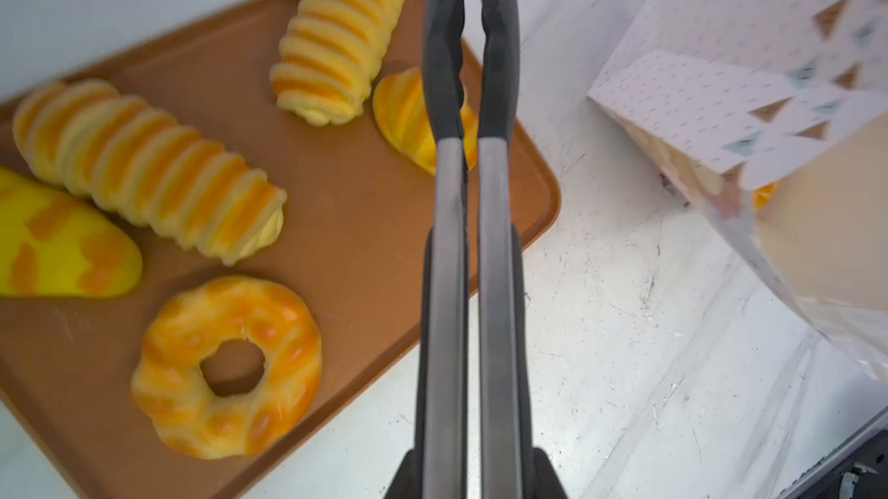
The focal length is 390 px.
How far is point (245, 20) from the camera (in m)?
0.294
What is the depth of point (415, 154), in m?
0.302
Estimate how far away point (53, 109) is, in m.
0.220
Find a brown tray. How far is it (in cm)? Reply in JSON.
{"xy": [52, 353], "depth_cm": 23.1}
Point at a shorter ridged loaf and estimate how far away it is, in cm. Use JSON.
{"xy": [102, 144], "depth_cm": 22.1}
